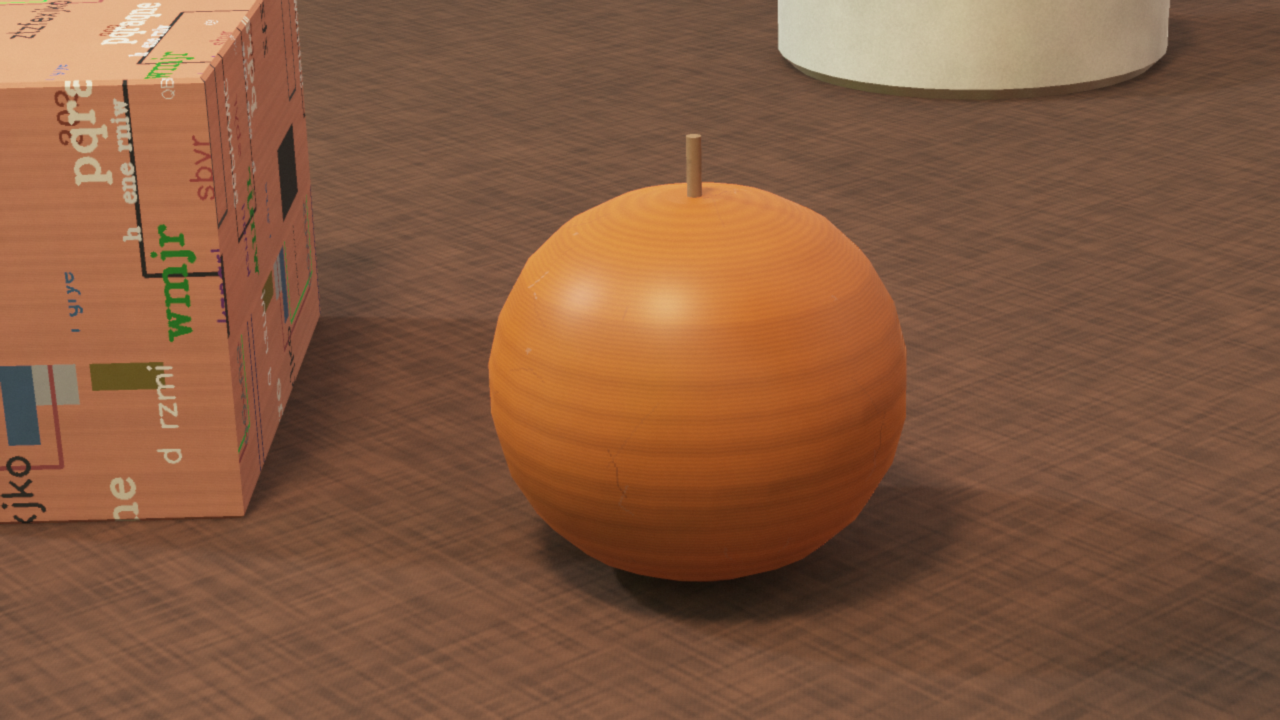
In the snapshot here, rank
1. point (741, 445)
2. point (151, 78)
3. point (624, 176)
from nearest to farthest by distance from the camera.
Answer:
point (741, 445), point (151, 78), point (624, 176)

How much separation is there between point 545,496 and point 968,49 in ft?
1.162

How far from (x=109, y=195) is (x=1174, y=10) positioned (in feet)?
1.650

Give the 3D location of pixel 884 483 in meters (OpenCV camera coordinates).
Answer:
(0.046, 0.023, 0.441)

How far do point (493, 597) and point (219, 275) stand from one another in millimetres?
76

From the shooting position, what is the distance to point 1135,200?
60.8 centimetres

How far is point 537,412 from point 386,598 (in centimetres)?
4.7

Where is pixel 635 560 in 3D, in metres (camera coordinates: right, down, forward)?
(-0.001, 0.033, 0.386)

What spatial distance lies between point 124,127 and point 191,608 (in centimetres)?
8.3

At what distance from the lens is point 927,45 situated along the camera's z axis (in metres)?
0.705

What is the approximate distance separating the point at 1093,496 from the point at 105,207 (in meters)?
0.185

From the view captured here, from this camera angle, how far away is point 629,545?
382mm

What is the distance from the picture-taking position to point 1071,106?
2.297 feet

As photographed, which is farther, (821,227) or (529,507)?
(529,507)

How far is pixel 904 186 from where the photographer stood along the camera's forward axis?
626 mm

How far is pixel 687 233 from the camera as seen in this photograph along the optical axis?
1.240ft

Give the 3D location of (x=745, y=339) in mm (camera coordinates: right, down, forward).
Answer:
(16, -3, 368)

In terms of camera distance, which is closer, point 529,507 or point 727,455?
point 727,455

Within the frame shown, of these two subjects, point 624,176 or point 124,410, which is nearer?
point 124,410

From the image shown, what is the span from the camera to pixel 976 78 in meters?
0.705

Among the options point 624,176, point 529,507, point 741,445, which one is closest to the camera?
point 741,445

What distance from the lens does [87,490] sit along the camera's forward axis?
431 mm

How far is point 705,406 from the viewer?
0.367 meters
